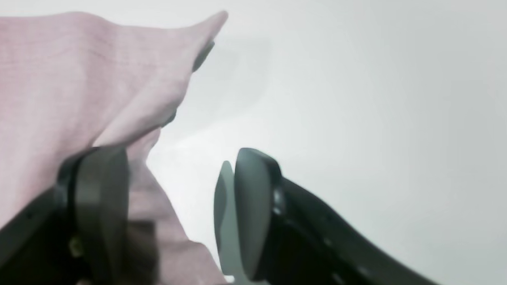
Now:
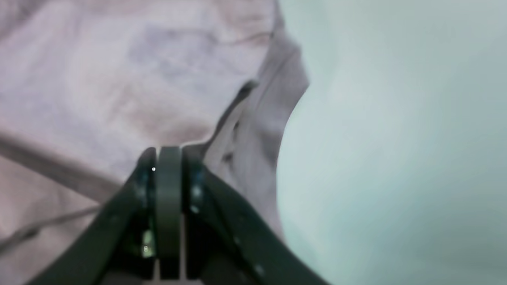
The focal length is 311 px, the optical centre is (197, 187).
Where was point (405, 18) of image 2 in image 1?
out of view
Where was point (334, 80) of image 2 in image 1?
out of view
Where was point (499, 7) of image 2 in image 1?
out of view
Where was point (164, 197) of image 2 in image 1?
moved
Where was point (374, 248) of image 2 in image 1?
out of view
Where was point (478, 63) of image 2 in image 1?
out of view
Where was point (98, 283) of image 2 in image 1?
on the gripper
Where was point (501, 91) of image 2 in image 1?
out of view
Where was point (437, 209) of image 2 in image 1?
out of view
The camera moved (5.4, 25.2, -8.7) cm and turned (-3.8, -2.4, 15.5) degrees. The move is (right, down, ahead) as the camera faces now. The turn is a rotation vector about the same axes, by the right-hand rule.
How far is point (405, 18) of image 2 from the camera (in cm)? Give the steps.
Same point in image 1: out of view, so can't triangulate
Estimated depth ≈ 21.7 cm
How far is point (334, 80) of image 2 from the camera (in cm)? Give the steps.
Same point in image 1: out of view, so can't triangulate
Estimated depth ≈ 20.7 cm
